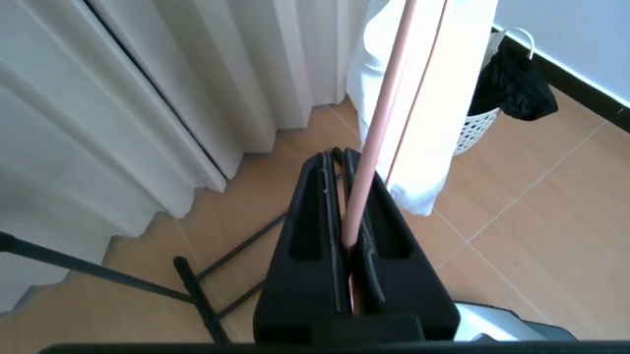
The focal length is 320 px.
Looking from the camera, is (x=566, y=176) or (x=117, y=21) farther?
(x=566, y=176)

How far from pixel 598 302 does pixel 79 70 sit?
5.289ft

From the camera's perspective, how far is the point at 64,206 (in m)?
0.97

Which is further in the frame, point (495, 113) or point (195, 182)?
point (195, 182)

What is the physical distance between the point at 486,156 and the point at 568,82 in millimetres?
505

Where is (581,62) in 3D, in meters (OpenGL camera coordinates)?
(1.082, 0.455, -1.291)

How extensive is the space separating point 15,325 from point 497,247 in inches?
69.76

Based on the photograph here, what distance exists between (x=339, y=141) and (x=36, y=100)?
99.8cm

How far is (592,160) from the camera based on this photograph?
1.24 meters

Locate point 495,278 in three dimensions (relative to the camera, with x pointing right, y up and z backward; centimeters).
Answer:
(61.8, -34.9, -108.0)

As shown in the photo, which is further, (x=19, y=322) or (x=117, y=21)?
(x=19, y=322)

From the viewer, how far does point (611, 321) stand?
3.248 ft

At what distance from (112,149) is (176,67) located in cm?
29.0

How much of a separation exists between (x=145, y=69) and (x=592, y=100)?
165.1 cm

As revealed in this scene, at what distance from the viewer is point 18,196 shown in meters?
0.89

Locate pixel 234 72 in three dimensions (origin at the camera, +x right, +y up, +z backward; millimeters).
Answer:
(-235, 314, -980)

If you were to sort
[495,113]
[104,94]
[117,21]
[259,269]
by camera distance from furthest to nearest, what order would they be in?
1. [259,269]
2. [495,113]
3. [104,94]
4. [117,21]

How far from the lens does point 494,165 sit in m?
1.27

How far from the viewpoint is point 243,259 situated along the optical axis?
1.20 meters

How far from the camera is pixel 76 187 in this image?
0.92 metres

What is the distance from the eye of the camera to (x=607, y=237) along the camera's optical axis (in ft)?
3.62

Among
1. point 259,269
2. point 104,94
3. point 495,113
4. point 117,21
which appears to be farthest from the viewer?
point 259,269

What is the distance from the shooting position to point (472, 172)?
1.26 m
